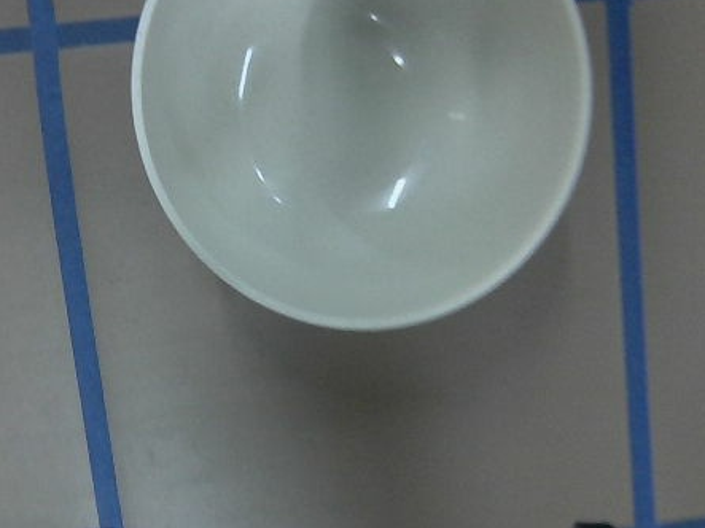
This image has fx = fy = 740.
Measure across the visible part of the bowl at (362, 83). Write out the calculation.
Physical size ≈ 15.2 cm
Opposite edges: (134, 111), (589, 111)
Apparent size = 589 - 134 = 455 px
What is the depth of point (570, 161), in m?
0.250
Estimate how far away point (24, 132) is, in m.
0.303
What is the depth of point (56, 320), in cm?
31.4
